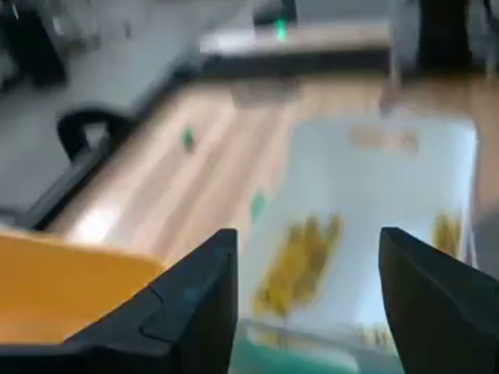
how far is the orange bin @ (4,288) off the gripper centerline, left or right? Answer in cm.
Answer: 21.3 centimetres left
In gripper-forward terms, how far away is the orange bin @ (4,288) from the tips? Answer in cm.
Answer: 19.7 centimetres
